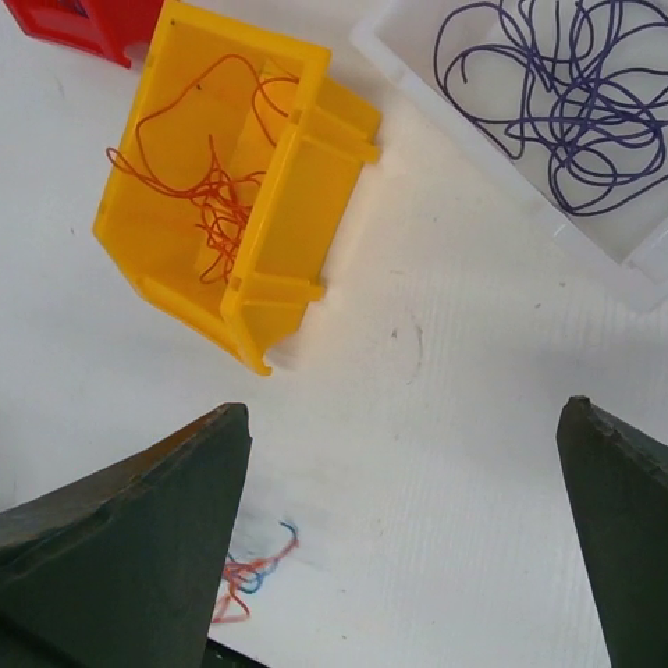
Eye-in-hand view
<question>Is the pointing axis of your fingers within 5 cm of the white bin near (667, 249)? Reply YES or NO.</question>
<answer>NO</answer>
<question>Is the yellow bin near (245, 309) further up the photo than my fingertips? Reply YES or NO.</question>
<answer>YES</answer>
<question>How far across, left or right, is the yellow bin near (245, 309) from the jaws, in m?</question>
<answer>Left: 0.080 m</answer>
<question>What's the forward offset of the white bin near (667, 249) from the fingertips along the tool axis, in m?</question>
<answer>About 0.106 m</answer>
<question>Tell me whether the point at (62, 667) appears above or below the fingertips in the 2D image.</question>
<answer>Below</answer>
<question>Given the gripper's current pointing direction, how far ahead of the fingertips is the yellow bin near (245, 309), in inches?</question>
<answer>About 5.1 in</answer>
